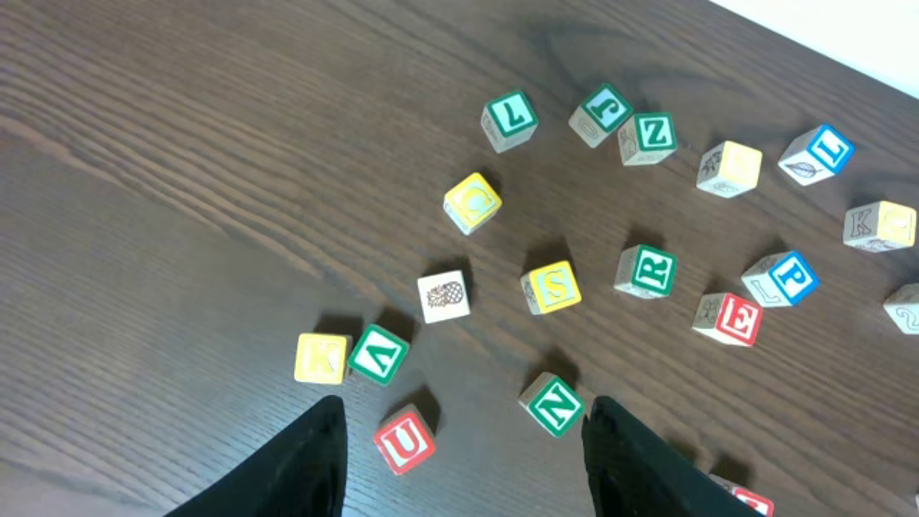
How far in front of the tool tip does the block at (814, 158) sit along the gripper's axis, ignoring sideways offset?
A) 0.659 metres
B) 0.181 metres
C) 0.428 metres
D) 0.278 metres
D
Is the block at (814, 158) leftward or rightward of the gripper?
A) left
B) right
B
